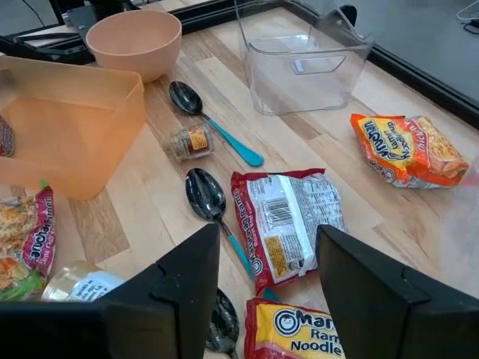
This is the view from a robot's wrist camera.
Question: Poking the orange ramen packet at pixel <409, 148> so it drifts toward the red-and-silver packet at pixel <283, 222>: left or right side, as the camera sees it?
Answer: right

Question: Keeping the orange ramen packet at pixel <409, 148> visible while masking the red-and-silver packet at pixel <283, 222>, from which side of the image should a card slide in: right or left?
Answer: left

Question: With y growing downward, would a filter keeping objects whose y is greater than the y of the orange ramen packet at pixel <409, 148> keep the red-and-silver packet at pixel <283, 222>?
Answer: yes

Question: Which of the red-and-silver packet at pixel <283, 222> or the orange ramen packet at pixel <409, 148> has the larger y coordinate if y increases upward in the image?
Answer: the orange ramen packet

